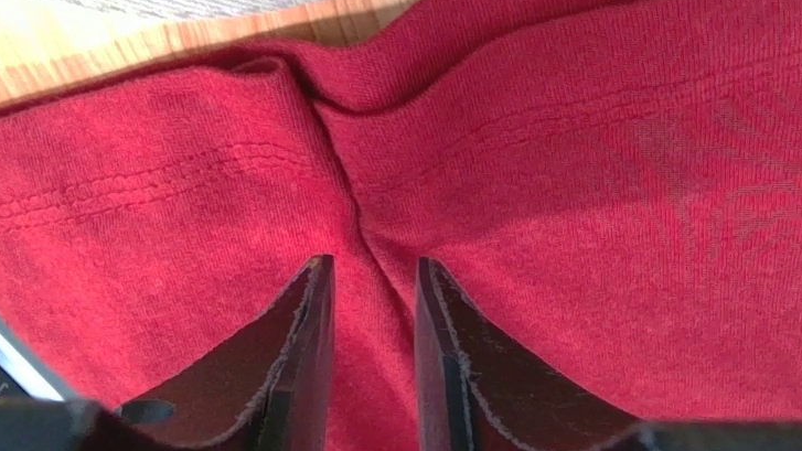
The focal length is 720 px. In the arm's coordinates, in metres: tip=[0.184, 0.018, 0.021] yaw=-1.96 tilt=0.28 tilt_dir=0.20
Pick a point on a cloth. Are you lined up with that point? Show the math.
Cloth: pixel (688, 163)
Where the gripper would land: (382, 242)
Gap right in the image ≈ 0.058 m
Gap up in the image ≈ 0.027 m
Image right, in the arm's axes = (cos(yaw), sin(yaw)) = (cos(-1.96), sin(-1.96)) = (-0.379, -0.925)
Image up, in the arm's axes = (-sin(yaw), cos(yaw)) = (0.925, -0.379)
Move = gap right × image right + gap up × image up = 0.058 × (-0.379, -0.925) + 0.027 × (0.925, -0.379) = (0.003, -0.064) m
Goal = tip + move = (0.184, 0.018) + (0.003, -0.064) = (0.187, -0.046) m
Distance to move = √(0.003² + (-0.064)²) = 0.064 m
Lined up (within 0.02 m)? 0.064 ≥ 0.02, so no
